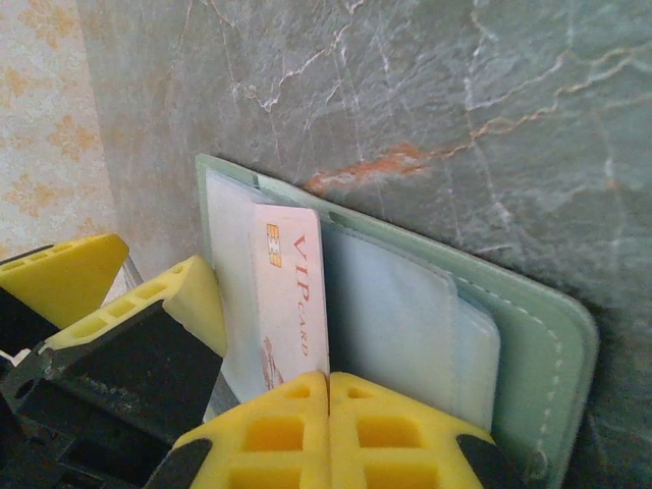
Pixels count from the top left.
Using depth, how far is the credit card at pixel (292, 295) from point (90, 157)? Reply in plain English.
Around 22.4 inches, point to point.
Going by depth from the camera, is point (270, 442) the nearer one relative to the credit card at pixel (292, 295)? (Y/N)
Y
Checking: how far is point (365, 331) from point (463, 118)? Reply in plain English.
Close to 2.0 inches.
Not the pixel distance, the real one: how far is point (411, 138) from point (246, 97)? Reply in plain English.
About 3.0 inches.
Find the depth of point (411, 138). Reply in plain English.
Approximately 2.9 inches.
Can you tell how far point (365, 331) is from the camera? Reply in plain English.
Depth: 3.6 inches.
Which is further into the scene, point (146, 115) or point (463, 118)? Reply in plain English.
Point (146, 115) sits farther back.
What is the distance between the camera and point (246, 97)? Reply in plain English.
About 5.1 inches.
